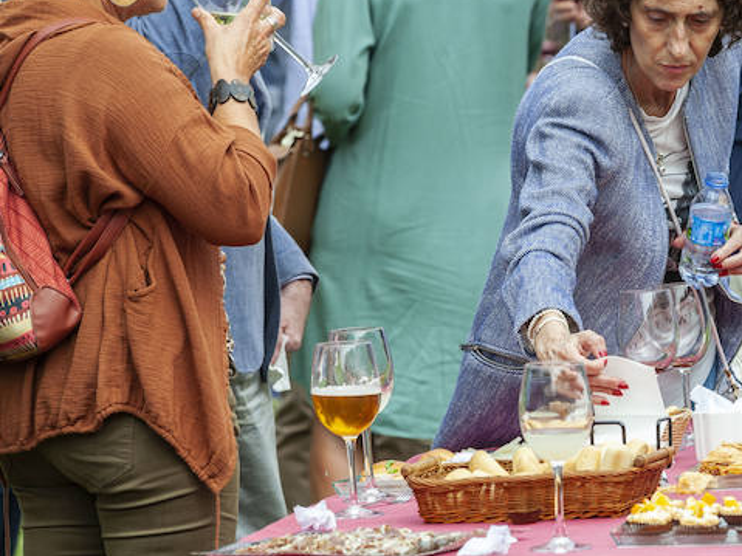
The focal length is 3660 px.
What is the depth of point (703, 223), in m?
7.36
